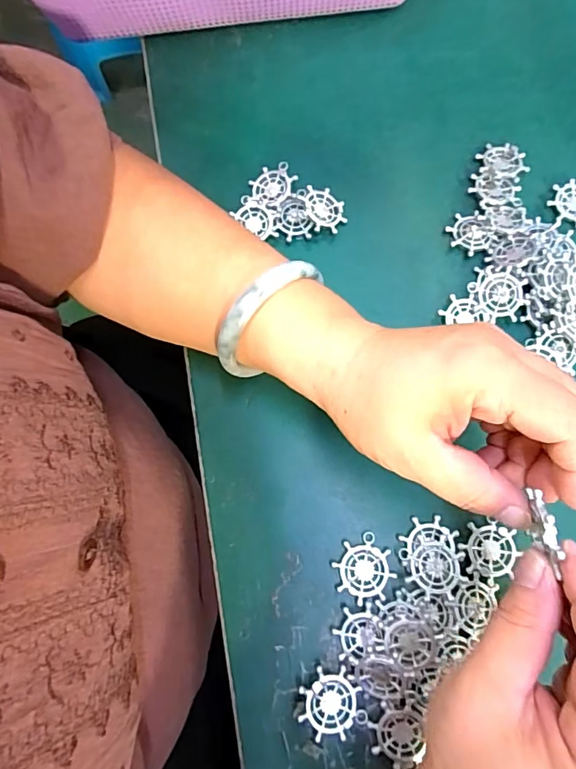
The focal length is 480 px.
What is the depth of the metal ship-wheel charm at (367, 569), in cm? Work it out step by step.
Endpoints: (374, 538), (337, 589)
Actual span ≈ 3.4 cm
Span in the image = √((374 − 337)² + (589 − 538)²) = 63 px
Depth = focal length × actual span ÷ span in the image = 480 × 3.4 ÷ 63 = 25.9 cm
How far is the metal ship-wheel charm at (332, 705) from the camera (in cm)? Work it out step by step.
Endpoints: (318, 667), (318, 742)
Actual span ≈ 3.7 cm
Span in the image = 742 − 667 = 75 px
Depth = focal length × actual span ÷ span in the image = 480 × 3.7 ÷ 75 = 23.7 cm
